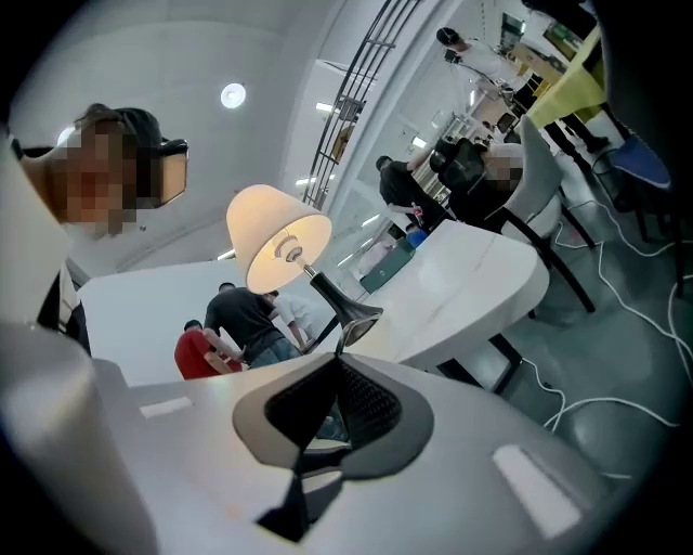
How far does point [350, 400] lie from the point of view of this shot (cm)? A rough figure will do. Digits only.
9

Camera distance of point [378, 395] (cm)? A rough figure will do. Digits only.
7

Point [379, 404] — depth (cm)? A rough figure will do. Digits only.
7

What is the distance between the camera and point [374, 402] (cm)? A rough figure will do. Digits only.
7

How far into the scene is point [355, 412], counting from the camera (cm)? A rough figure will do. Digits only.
8

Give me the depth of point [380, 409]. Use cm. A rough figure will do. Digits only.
7

